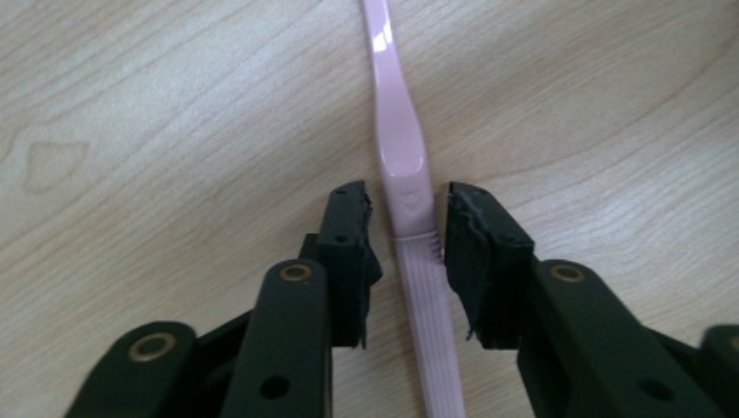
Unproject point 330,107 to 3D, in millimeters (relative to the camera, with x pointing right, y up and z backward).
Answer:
(-10, 27, -98)

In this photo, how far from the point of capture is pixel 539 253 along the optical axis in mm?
113

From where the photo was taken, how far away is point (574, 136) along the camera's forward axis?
0.340ft

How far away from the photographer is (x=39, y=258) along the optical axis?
0.105 m

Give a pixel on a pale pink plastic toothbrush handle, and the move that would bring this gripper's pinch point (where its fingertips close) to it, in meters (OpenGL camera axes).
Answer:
(410, 262), offset (0.001, -0.012, 0.009)

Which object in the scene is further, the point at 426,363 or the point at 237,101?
the point at 426,363

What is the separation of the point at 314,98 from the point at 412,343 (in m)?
0.080

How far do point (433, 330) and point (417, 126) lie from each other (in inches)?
2.38

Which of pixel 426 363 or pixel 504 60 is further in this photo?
pixel 426 363

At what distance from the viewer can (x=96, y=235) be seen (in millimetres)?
105

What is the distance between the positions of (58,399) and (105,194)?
7.2cm

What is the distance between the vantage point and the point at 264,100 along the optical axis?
0.097 meters

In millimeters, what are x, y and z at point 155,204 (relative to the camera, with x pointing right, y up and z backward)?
(-58, 1, -103)

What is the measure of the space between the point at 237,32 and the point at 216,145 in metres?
0.029

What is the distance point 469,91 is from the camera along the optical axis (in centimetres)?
9.9

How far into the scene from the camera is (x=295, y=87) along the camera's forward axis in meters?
0.096

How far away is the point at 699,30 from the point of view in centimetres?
9.8
